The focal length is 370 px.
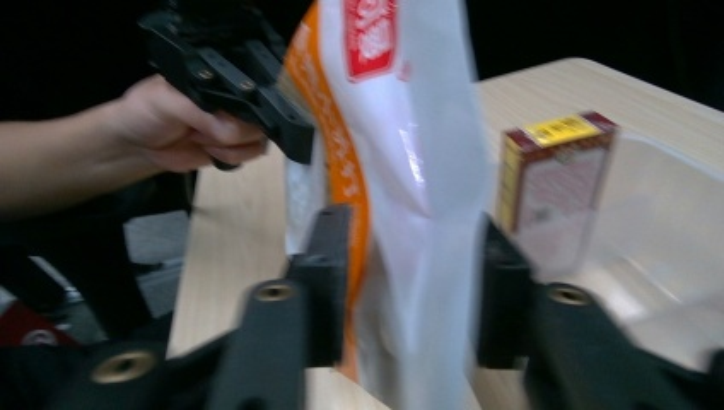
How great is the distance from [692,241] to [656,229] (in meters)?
0.024

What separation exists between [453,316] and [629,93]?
0.525 m

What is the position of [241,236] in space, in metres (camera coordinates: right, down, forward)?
(-0.124, 0.031, 0.385)

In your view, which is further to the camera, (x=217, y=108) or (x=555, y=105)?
(x=555, y=105)

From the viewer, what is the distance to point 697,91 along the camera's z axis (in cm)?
110.2

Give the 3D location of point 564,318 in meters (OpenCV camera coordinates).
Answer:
(0.035, 0.019, 0.063)

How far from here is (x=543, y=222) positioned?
244 mm

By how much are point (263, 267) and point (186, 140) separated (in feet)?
0.441

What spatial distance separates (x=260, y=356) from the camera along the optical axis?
0.181 ft

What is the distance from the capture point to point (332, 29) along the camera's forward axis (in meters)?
0.116

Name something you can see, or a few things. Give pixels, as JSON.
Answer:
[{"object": "pouch", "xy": [408, 128]}]

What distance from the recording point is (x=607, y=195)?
0.909 ft

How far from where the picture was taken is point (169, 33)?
20.5cm

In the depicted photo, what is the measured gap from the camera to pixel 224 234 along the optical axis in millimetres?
393

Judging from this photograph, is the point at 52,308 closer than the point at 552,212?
No

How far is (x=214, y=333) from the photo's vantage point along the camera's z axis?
0.299 m

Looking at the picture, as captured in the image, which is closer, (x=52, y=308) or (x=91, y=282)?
(x=91, y=282)

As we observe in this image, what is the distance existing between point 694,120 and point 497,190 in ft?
1.045
